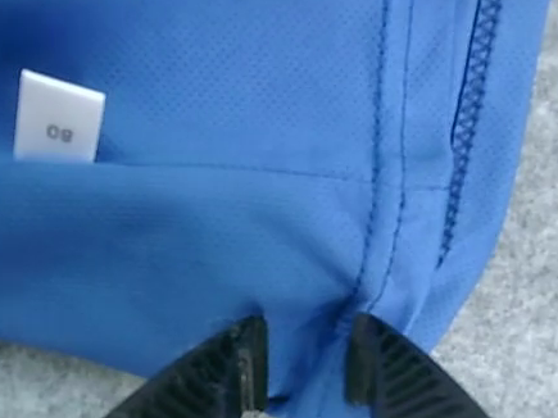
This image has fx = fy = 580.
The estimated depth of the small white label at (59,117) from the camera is 11.8 centimeters.
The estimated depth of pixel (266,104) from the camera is 11.6 centimeters.
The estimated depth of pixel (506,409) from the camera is 13.0 centimeters.
